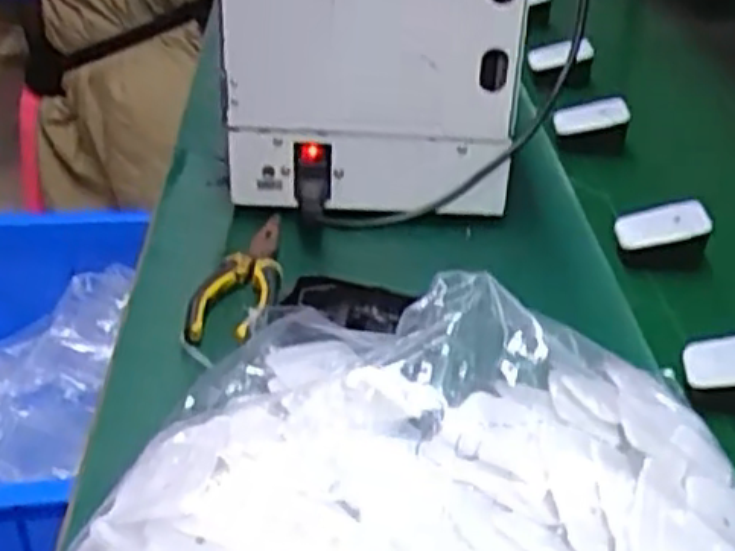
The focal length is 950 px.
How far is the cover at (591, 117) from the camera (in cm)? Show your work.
Edge pixels: (552, 126), (629, 109)
Physical size parallel to the image plane: about 7.5 cm
Size in the image = sqrt((629 - 552)^2 + (126 - 109)^2) = 79 px
Distance = focal length * physical size / size in the image = 950 * 7.5 / 79 = 90.2 cm
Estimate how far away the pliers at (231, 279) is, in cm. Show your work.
Edge pixels: (280, 234), (183, 342)
Physical size parallel to the image plane: about 9.9 cm
Size in the image = sqrt((280 - 183)^2 + (342 - 234)^2) = 145 px
Distance = focal length * physical size / size in the image = 950 * 9.9 / 145 = 64.9 cm
